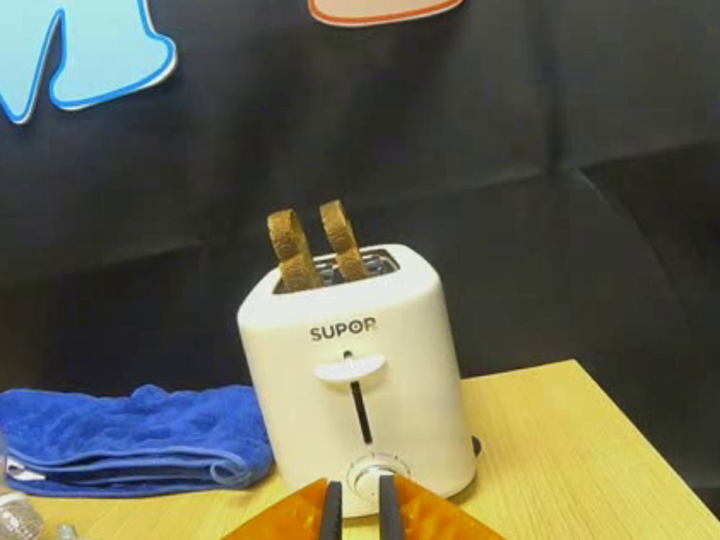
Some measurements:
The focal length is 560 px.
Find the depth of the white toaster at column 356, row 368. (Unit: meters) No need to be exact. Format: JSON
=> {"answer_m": 0.28}
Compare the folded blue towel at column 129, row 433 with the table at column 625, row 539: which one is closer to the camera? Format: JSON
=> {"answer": "table"}
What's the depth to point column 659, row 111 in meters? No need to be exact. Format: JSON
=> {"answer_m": 0.43}
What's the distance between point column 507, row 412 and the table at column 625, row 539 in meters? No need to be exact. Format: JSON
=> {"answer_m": 0.20}
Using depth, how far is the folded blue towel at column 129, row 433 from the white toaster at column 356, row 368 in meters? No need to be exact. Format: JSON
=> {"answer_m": 0.27}
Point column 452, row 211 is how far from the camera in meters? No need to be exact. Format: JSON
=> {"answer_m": 0.51}
